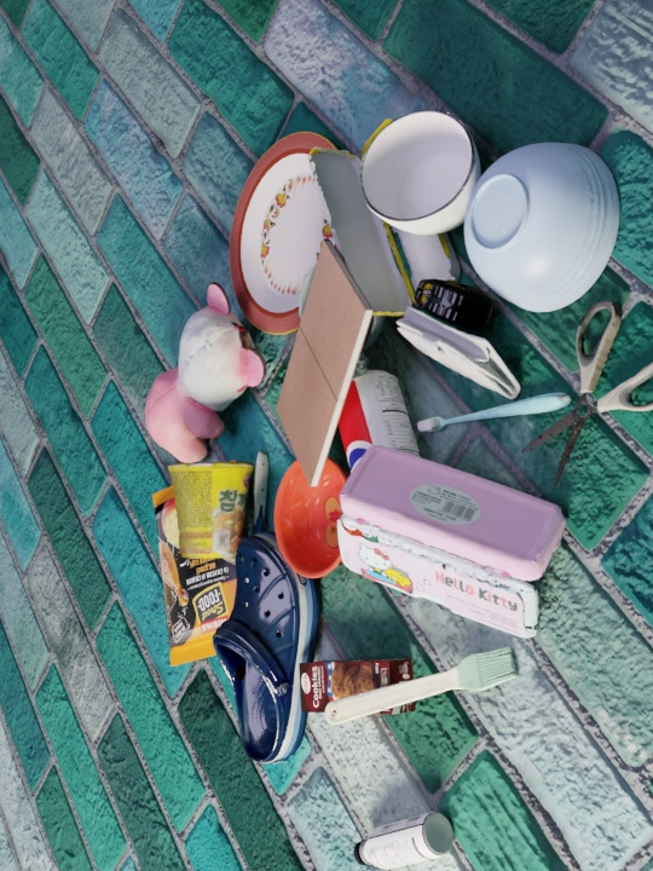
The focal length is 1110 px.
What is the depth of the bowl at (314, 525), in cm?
116.8
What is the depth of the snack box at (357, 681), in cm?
112.9
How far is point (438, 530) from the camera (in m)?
0.953
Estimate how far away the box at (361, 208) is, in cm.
111.3
